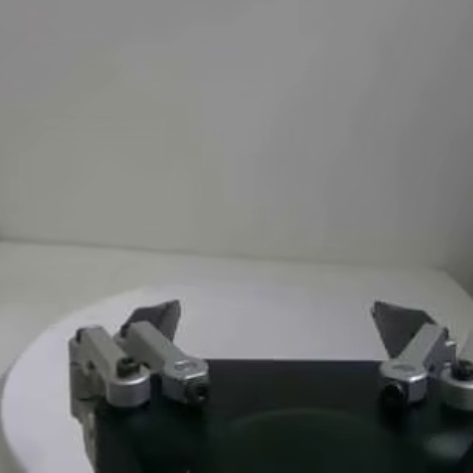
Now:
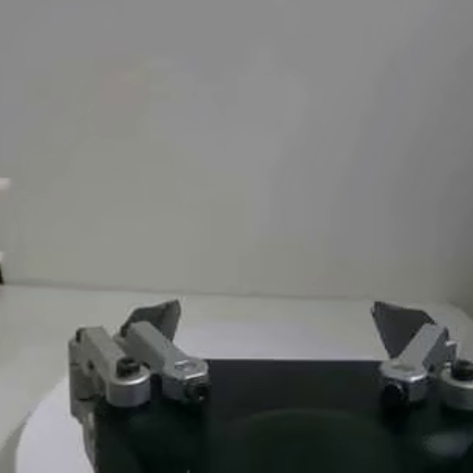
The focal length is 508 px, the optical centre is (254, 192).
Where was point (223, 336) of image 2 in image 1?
[212, 293]
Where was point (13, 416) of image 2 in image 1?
[1, 362]
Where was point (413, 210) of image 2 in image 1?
[405, 175]
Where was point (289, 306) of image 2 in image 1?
[279, 267]
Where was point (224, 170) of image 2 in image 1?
[217, 130]
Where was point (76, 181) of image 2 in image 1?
[68, 138]
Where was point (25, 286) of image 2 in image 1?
[17, 243]
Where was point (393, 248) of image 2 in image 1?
[384, 212]
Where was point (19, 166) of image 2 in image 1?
[10, 121]
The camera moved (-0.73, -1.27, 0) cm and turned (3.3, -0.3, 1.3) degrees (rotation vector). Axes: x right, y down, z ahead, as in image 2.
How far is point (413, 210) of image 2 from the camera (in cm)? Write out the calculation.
Match in image 1: (405, 175)
Lens distortion: small
With the camera's turn undone = (405, 175) rotated by (-3.3, 0.3, -1.3) degrees = (408, 201)
Shift in y = 201 − 210 = -9 px, too small to triangulate
Depth ≈ 69.1 cm
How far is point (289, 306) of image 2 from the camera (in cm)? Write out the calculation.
Match in image 1: (279, 267)
Lens distortion: small
With the camera's turn undone = (279, 267) rotated by (-3.3, 0.3, -1.3) degrees = (284, 297)
Shift in y = 297 − 306 = -9 px, too small to triangulate
Depth ≈ 67.6 cm
